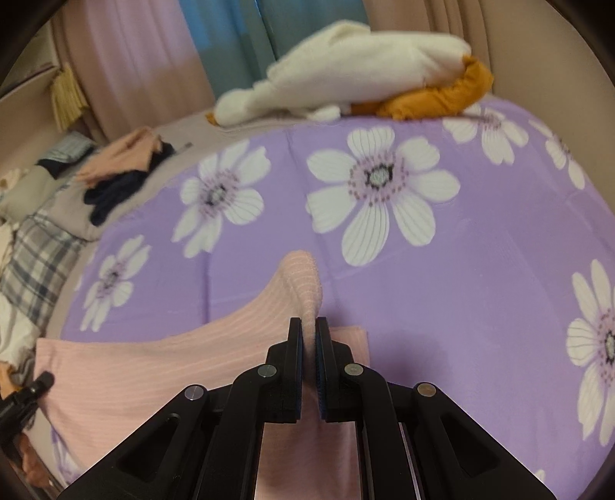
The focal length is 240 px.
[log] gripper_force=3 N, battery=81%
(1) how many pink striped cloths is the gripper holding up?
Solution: just one
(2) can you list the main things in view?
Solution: a flowered sheet, a pink cloth, black gripper fingers, a white plush thing, curtains and a pile of fabrics
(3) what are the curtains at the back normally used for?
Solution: they're normally used to cover a window and block out light.
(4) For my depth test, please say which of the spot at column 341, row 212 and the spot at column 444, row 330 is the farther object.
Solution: The spot at column 341, row 212.
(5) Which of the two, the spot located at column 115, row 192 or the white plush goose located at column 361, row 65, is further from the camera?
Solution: The spot located at column 115, row 192.
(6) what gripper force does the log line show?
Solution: the log line shows a gripper force of 3 N.
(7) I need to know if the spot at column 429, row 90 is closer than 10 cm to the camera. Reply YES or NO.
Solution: NO.
